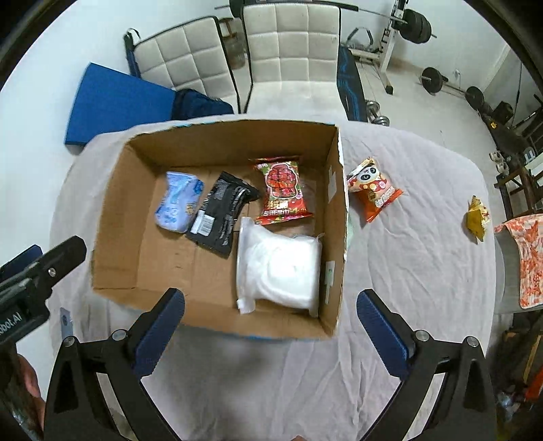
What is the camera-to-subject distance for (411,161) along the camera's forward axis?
32.7 cm

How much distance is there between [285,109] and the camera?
0.754m

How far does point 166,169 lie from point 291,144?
0.812 ft

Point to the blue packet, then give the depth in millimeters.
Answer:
[178,204], 303 millimeters

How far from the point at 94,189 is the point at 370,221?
0.588 m

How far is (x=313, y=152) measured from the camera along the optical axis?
11.70 inches

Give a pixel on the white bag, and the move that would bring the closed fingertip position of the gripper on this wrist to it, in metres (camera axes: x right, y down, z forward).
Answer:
[280,268], offset (0.011, 0.009, 0.117)

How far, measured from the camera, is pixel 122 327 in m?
0.296

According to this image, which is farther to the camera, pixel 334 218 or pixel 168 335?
pixel 334 218

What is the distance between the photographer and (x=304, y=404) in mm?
247

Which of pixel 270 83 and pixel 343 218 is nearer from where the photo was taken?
pixel 343 218

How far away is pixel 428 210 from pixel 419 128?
1421 millimetres

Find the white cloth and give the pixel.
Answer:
(407, 271)

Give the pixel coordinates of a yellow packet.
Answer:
(478, 217)

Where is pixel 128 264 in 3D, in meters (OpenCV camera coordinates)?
(-0.247, 0.059, 0.300)

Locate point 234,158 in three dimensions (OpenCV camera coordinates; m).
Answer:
(-0.060, -0.118, 0.332)

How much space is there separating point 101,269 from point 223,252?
200 mm

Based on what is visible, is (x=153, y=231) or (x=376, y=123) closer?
(x=153, y=231)

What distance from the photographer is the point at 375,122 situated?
43.13 inches

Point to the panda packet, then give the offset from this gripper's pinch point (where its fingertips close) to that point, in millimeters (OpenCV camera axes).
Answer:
(373,192), offset (152, -92, 151)

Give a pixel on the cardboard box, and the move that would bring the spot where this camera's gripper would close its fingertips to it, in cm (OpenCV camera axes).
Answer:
(115,217), offset (-25.1, -5.6, 14.3)

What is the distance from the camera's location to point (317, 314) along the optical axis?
259 mm

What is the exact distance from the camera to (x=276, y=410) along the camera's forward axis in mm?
247
